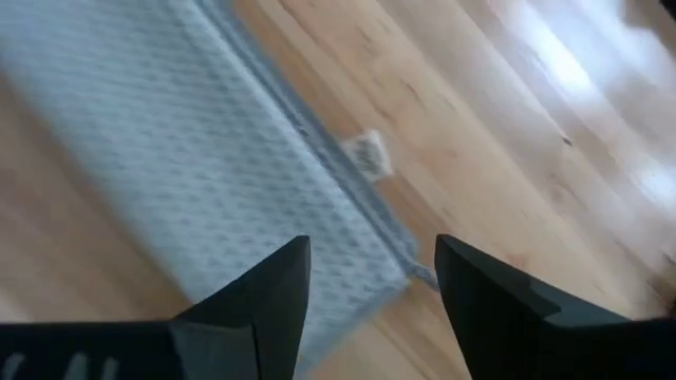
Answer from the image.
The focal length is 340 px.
is the small white tag located at (367, 153) thinner than 10 mm across
(yes/no)
no
